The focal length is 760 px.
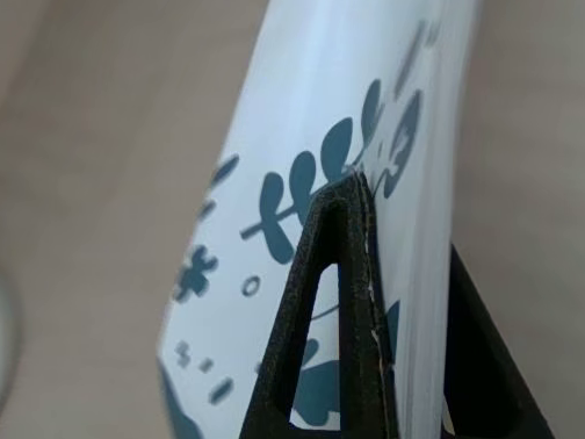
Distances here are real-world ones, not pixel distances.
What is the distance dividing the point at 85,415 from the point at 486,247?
140mm

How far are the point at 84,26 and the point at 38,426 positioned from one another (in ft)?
0.540

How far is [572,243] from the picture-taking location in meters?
0.169

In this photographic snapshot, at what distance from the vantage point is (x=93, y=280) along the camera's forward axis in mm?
258

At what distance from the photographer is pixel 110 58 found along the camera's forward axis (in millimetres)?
297

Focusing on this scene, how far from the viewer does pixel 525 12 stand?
0.203 m

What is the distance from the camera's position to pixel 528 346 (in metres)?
0.163

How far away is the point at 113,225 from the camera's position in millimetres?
261

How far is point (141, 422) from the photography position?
0.746 feet

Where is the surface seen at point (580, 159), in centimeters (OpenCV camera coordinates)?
(6.8, -1.4, 17.7)

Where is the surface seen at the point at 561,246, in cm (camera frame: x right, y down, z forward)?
(6.1, 0.6, 16.9)

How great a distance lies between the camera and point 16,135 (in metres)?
0.318

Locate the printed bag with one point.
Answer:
[349, 87]
